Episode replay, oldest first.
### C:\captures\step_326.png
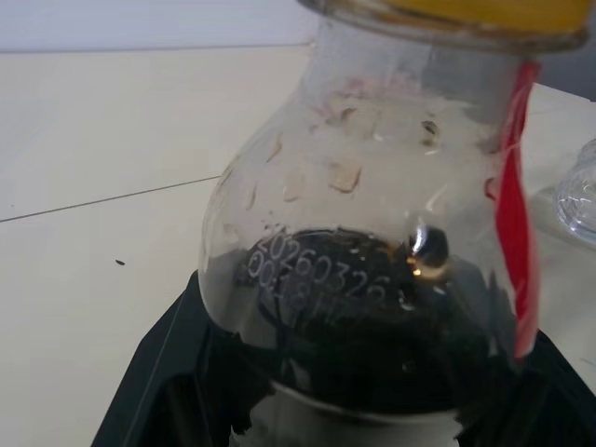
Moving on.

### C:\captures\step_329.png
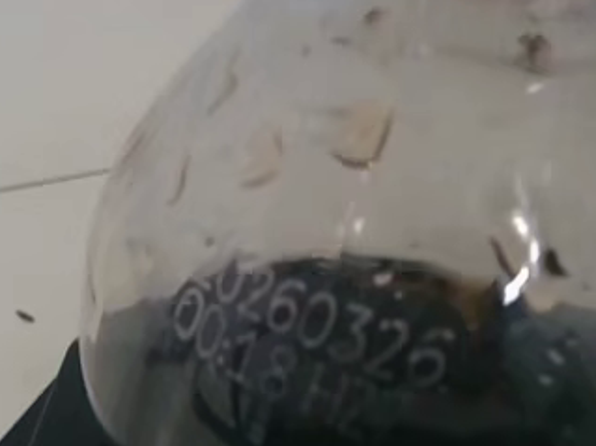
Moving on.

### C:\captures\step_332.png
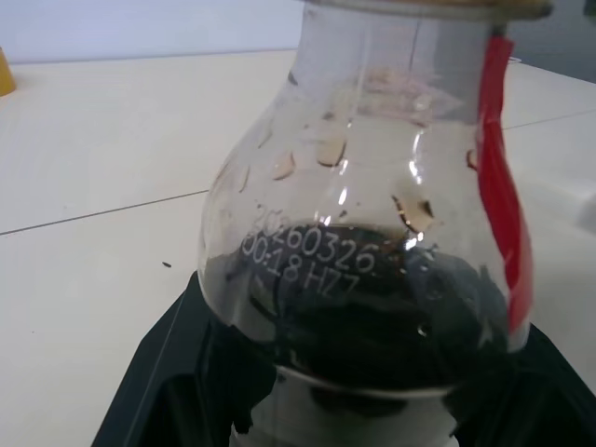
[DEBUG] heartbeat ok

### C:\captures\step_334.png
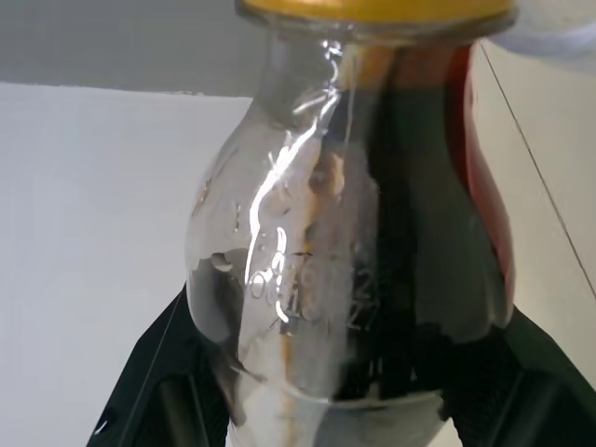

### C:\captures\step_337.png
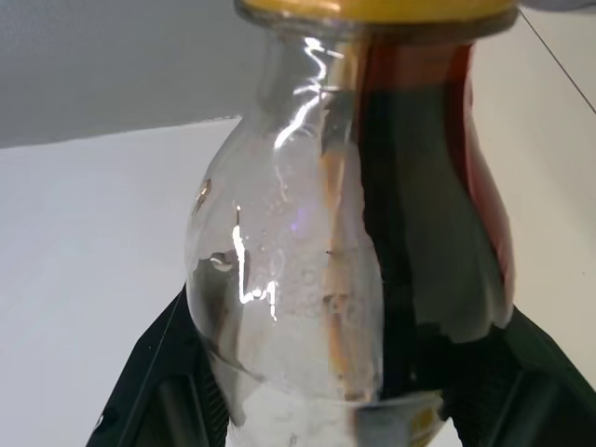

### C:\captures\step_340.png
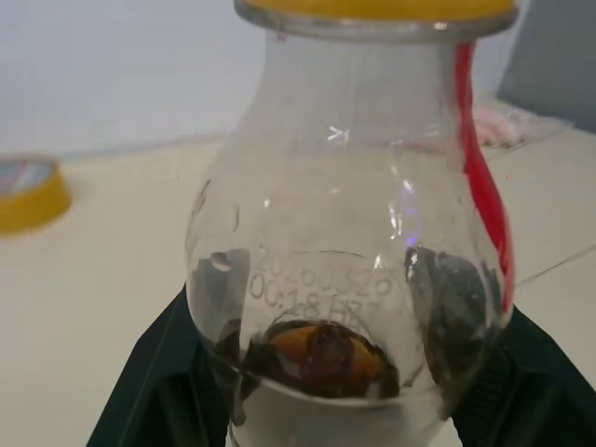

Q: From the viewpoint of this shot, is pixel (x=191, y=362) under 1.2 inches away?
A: nope
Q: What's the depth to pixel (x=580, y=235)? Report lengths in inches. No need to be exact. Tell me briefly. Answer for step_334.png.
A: About 9 inches.
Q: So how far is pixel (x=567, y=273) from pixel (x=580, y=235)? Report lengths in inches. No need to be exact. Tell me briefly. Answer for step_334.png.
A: 1 inch
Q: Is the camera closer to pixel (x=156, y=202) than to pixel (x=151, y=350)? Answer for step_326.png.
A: nope
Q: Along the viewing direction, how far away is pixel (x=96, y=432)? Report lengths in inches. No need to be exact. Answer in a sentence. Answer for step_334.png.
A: It's 2 inches away.
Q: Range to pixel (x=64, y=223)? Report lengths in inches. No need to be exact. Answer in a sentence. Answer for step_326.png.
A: I'd say 9 inches.
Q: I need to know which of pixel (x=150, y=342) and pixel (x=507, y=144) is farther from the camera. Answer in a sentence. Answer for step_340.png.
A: I think pixel (x=507, y=144).
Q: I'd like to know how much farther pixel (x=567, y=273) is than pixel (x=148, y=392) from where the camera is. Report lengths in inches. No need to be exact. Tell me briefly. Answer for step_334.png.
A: Estimated 7 inches.
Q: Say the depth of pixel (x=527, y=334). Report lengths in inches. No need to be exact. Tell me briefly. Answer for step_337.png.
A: Roughly 3 inches.
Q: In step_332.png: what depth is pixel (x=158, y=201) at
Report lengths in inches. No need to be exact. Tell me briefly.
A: Roughly 10 inches.
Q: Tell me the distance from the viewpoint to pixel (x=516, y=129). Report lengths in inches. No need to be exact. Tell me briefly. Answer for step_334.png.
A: Depth: 11 inches.
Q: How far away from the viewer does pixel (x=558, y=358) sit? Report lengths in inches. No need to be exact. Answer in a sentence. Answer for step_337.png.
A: It's roughly 3 inches from the lens.
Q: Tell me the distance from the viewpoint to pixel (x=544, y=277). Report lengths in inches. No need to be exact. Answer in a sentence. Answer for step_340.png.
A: It's 12 inches away.
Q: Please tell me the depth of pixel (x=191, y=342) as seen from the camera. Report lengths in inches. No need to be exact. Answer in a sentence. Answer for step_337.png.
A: That's 3 inches.
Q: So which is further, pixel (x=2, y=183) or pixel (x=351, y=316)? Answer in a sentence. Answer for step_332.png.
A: Pixel (x=2, y=183) is farther.
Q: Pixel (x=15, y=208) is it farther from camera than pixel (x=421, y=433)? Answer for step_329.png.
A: yep
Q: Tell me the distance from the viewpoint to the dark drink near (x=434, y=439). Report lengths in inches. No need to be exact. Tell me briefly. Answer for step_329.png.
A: Somewhere near 3 inches.
